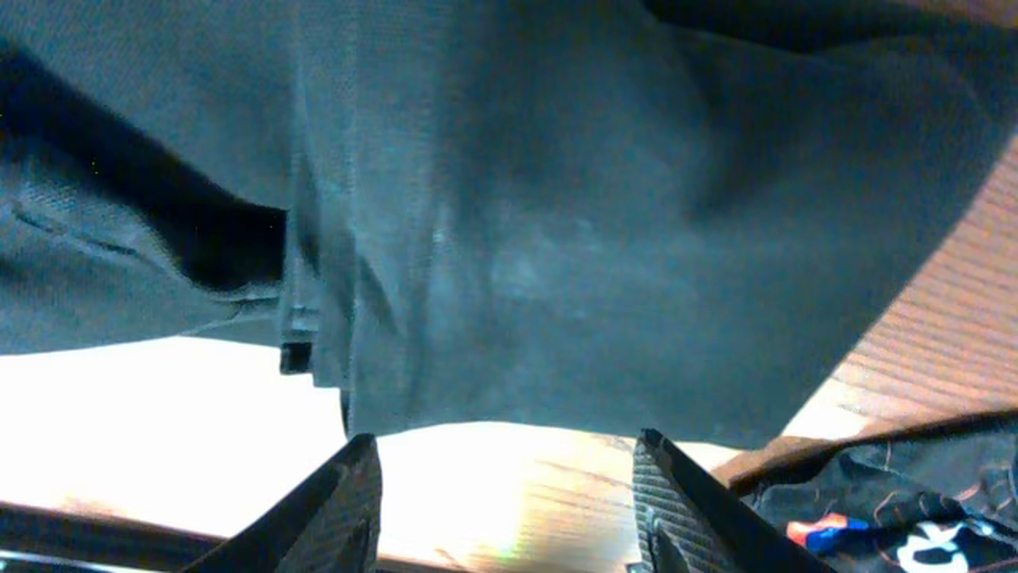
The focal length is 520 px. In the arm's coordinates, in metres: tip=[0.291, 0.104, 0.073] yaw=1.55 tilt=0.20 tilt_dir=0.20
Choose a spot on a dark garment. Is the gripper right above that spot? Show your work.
Dark garment: pixel (575, 214)
Going straight down, the gripper lands at: (494, 248)
Error right in the picture ≈ 0.024 m
Error up in the picture ≈ 0.011 m
Picture right, in the arm's axes = (cos(yaw), sin(yaw)) = (cos(1.55), sin(1.55)) = (0.021, 1.000)
Picture up, in the arm's axes = (-sin(yaw), cos(yaw)) = (-1.000, 0.021)
Move = error right · picture right + error up · picture up = 0.024 · (0.021, 1.000) + 0.011 · (-1.000, 0.021) = (-0.010, 0.024) m
Goal = tip + move = (0.291, 0.104) + (-0.010, 0.024) = (0.281, 0.128) m
Distance to move = √((-0.010)² + 0.024²) = 0.026 m
Lined up (within 0.02 m)? 0.026 ≥ 0.02, so no
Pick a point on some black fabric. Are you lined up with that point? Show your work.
Black fabric: pixel (924, 486)
Going straight down, the gripper lands at: (494, 248)
Error right in the picture ≈ 0.197 m
Error up in the picture ≈ -0.127 m
Picture right, in the arm's axes = (cos(yaw), sin(yaw)) = (cos(1.55), sin(1.55)) = (0.021, 1.000)
Picture up, in the arm's axes = (-sin(yaw), cos(yaw)) = (-1.000, 0.021)
Move = error right · picture right + error up · picture up = 0.197 · (0.021, 1.000) + (-0.127) · (-1.000, 0.021) = (0.131, 0.194) m
Goal = tip + move = (0.291, 0.104) + (0.131, 0.194) = (0.422, 0.298) m
Distance to move = √(0.131² + 0.194²) = 0.234 m
Lined up (within 0.02 m)? 0.234 ≥ 0.02, so no
